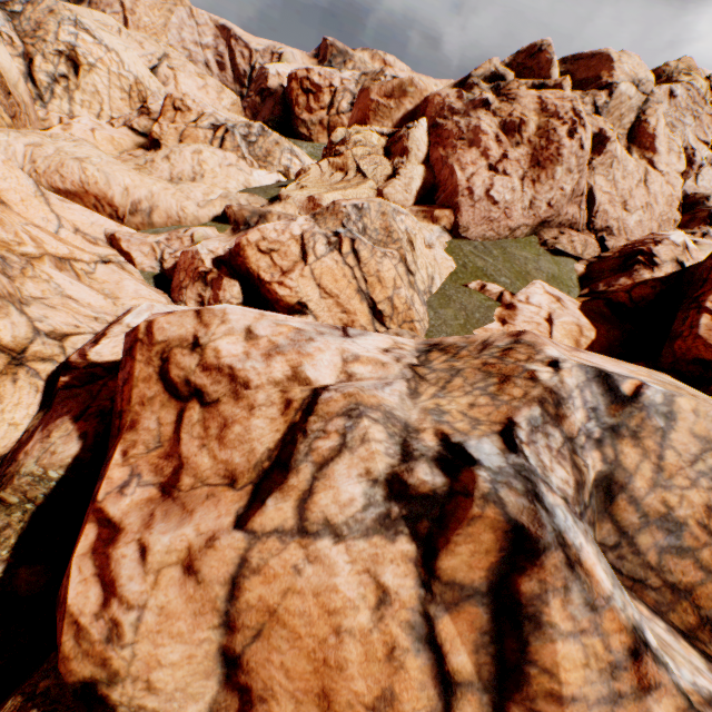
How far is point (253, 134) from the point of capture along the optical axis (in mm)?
31156

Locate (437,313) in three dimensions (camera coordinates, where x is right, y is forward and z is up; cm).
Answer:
(274, 1194, 144)

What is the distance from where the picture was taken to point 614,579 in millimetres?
3488

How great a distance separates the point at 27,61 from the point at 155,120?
13990 mm

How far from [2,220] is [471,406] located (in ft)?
37.6

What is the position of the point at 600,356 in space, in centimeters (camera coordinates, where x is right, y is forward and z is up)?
(452, 659, -1)

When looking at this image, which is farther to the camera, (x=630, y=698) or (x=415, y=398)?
(x=415, y=398)

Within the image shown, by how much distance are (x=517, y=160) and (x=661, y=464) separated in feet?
44.2

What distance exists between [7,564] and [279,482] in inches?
187

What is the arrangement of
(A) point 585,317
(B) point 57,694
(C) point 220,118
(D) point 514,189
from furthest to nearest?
1. (C) point 220,118
2. (D) point 514,189
3. (A) point 585,317
4. (B) point 57,694

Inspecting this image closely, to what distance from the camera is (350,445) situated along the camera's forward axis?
421 centimetres

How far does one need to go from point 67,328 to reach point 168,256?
4692 millimetres

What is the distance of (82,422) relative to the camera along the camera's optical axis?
253 inches

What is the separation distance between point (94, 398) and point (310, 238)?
647 cm

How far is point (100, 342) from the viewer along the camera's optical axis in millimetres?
7531

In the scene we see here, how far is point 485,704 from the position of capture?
3.26m

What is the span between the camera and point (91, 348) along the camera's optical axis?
7375mm

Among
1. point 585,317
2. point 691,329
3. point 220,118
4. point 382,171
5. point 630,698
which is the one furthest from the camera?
point 220,118

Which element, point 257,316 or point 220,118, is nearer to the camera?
point 257,316

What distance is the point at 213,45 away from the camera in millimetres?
78938

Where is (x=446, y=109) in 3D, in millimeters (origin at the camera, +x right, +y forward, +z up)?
(4178, 16406, 11356)

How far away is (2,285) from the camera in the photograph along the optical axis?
745 centimetres
